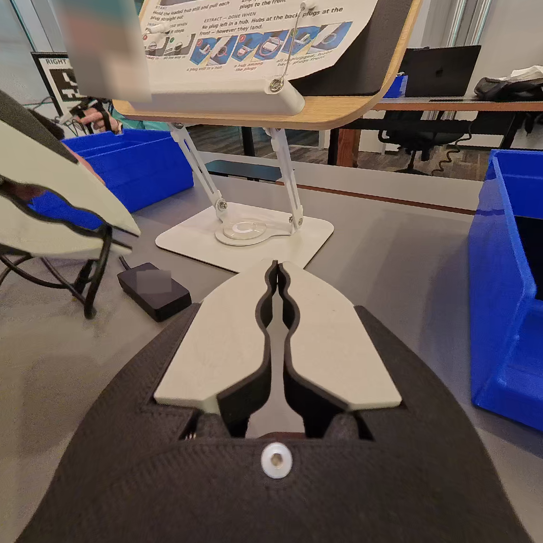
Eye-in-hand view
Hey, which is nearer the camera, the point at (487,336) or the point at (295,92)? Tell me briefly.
Closer: the point at (487,336)
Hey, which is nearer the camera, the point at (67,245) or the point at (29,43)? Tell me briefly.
Closer: the point at (67,245)
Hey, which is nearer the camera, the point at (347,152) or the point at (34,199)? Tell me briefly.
Closer: the point at (34,199)
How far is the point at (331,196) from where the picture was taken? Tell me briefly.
Around 483 millimeters.
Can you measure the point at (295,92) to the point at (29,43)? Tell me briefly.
It comes to 5893 millimeters.
